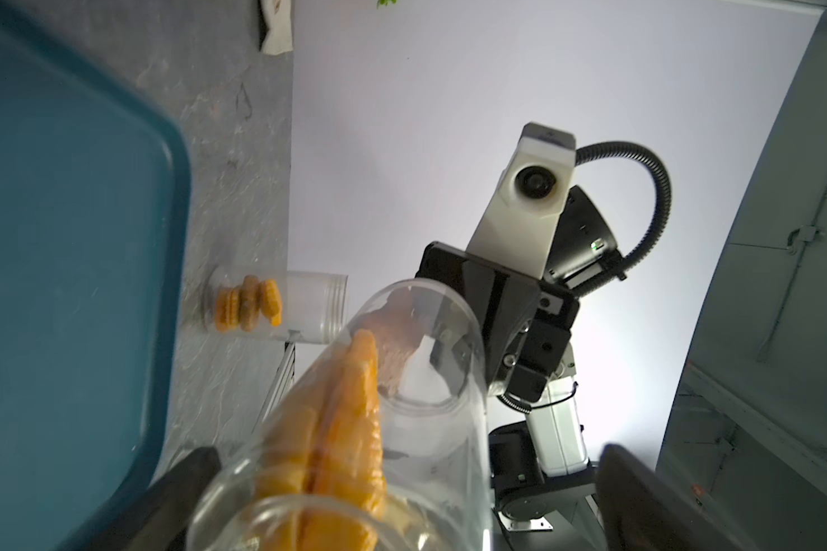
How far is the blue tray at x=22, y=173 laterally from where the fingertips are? left 14 cm
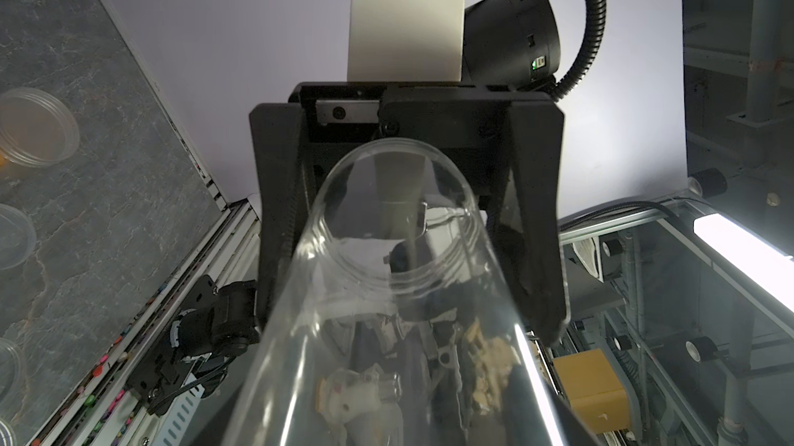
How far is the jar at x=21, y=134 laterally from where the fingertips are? left 30 cm
